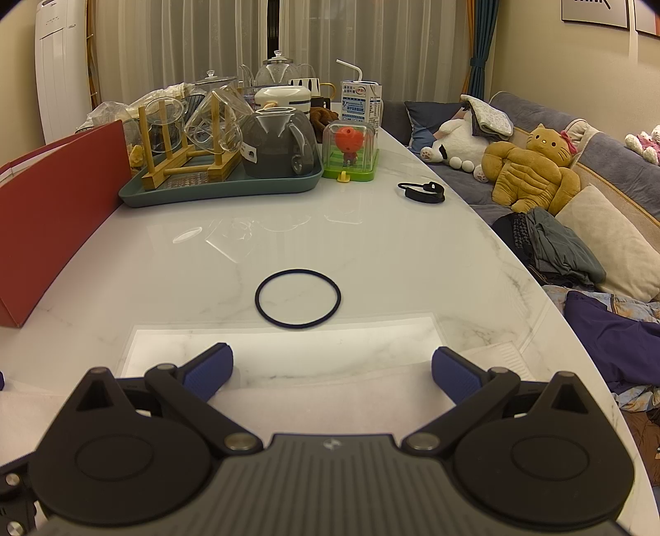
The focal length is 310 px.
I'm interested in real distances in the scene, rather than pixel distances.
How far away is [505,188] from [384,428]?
1295 millimetres

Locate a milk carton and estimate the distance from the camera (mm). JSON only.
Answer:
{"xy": [360, 105], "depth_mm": 410}

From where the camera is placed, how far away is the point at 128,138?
0.342 metres

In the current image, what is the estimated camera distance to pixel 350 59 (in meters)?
1.407

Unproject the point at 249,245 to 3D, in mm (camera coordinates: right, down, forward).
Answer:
(-65, -33, 241)

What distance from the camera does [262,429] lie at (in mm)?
125

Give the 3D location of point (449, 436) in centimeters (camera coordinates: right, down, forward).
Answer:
(2.6, 3.2, 5.8)

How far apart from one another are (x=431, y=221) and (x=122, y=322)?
273mm

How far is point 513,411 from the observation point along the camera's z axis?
7.8 centimetres

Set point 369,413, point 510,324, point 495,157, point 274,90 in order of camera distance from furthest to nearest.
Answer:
point 495,157, point 274,90, point 510,324, point 369,413

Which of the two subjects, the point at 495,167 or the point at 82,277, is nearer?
the point at 82,277

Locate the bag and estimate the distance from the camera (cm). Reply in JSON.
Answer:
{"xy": [321, 396], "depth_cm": 14.1}

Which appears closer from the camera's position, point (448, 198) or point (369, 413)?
point (369, 413)

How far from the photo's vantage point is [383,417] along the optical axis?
13.2cm

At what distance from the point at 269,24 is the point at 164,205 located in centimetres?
186.0

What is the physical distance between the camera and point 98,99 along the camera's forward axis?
4.341 ft

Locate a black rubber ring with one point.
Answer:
(297, 298)

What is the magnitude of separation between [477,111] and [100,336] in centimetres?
155.3

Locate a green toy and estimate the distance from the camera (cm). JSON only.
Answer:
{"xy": [350, 153], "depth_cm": 34.7}

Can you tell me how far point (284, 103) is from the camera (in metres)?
0.416

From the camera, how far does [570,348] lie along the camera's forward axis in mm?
160
